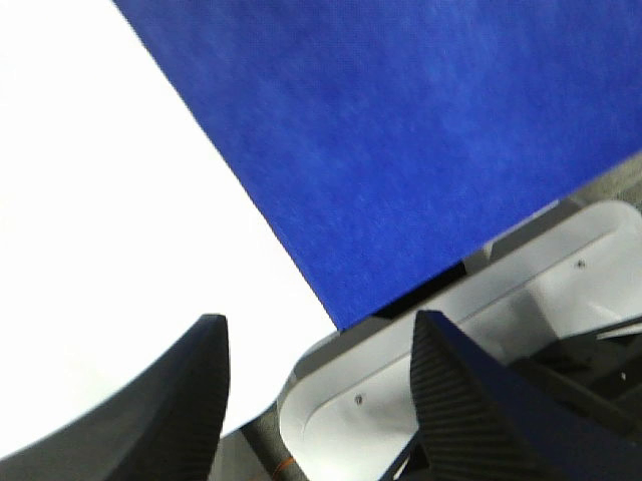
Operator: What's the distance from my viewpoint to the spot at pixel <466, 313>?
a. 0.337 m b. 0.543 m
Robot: b
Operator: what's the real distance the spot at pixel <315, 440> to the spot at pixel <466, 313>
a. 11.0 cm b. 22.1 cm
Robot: b
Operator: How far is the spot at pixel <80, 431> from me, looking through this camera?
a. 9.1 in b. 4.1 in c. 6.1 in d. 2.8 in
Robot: d
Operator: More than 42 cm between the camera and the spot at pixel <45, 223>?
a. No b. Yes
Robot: a
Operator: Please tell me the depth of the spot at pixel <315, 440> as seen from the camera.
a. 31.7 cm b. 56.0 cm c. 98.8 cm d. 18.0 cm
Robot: b
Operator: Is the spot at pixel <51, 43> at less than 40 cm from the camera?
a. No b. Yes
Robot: b
